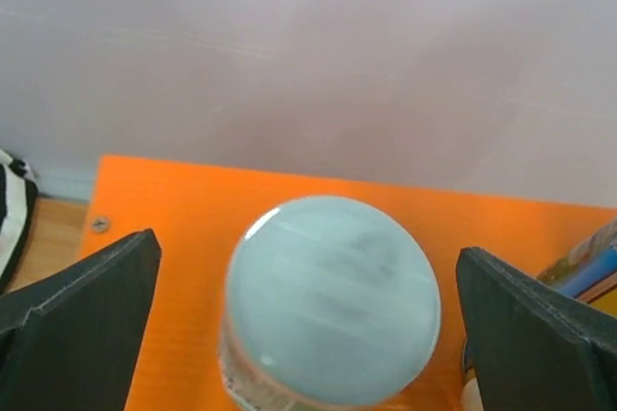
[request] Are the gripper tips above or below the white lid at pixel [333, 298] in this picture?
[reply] above
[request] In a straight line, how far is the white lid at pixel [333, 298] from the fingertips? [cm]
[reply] approximately 2.2 centimetres
